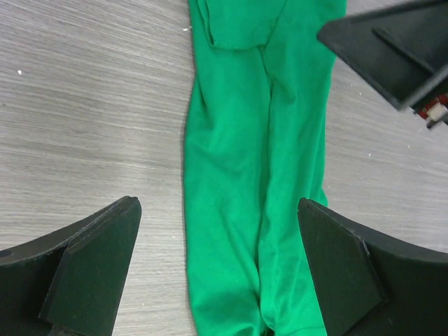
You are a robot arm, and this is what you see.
Must the end effector translate rightward to align with the green cloth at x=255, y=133? (yes/no)
Answer:
yes
What's the along-axis gap between the gripper tips and the green cloth? [inches] Leave out the unit.
Answer:
5.8
